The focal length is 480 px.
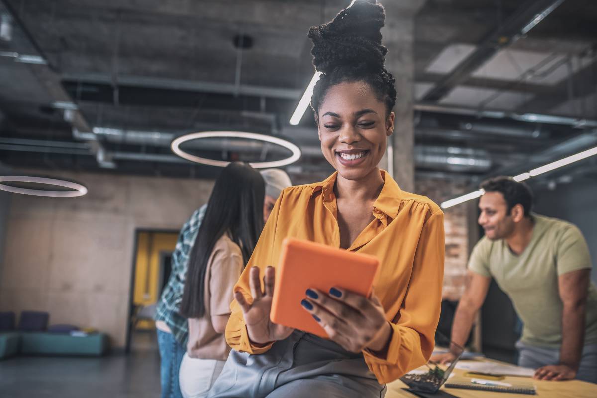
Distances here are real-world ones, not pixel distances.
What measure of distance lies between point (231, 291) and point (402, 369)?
3.88ft

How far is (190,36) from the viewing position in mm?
6836

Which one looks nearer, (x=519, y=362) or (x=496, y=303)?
(x=519, y=362)

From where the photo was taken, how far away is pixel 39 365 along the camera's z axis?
8578mm

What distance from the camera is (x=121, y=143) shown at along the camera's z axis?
10.7 m

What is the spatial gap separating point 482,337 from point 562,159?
36.7 ft

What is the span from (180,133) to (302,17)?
216cm

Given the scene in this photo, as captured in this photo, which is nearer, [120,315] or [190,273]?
[190,273]

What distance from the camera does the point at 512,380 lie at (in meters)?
2.30

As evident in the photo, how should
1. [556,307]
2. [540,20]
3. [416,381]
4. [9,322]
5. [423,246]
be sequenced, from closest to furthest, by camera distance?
1. [423,246]
2. [416,381]
3. [556,307]
4. [540,20]
5. [9,322]

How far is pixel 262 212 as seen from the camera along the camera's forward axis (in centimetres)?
234

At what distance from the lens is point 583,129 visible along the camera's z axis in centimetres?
845

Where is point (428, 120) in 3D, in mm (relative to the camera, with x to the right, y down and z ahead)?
(2191, -1325, 8062)

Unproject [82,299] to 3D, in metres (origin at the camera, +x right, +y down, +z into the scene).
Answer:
(-4.94, 2.30, 10.90)

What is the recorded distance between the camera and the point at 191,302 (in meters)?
2.16

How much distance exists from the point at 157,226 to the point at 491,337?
9.74 m

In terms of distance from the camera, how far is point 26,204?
36.7 ft

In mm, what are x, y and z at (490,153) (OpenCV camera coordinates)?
(4260, -997, 10562)

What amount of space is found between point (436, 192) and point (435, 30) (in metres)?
6.41

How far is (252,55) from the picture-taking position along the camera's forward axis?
7.39 m

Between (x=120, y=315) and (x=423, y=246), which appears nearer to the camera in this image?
(x=423, y=246)

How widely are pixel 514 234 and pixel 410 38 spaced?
3.06 m

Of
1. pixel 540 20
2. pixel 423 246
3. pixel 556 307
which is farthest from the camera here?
pixel 540 20
